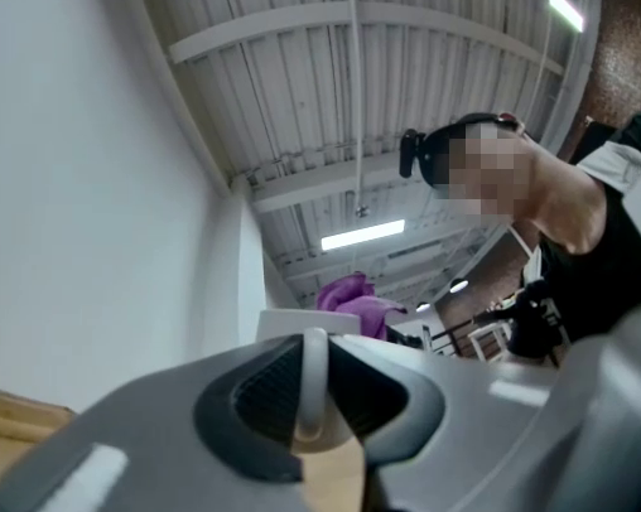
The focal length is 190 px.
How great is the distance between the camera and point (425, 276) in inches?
178.86

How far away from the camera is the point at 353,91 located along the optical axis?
142.2cm

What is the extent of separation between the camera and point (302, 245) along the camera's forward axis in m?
3.187

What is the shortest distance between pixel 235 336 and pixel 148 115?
4.665 feet

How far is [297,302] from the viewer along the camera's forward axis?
4.485 m

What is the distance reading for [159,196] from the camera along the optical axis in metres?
0.822

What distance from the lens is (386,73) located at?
131.5 cm

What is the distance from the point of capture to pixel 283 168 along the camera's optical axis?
6.433 ft

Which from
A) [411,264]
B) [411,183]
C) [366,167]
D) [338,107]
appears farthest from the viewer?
[411,264]

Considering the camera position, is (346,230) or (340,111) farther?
(346,230)

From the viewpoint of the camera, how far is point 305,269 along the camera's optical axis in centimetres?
351.9

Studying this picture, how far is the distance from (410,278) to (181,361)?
458.7 cm

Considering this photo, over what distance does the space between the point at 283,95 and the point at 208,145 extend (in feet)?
2.630

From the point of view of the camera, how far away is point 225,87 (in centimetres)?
113.4

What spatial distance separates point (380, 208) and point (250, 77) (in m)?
2.446

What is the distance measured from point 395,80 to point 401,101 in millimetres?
249

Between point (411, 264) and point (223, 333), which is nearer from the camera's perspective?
point (223, 333)

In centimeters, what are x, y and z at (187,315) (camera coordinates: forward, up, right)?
(88.9, -34.5, -72.6)

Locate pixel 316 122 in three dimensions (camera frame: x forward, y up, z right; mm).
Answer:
(1625, 1318, -25)

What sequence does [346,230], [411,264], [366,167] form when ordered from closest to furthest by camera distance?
[366,167]
[346,230]
[411,264]

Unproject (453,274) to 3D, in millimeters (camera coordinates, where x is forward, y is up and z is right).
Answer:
(4686, -543, 3636)

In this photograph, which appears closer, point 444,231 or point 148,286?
point 148,286

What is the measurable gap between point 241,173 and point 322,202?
1123 mm
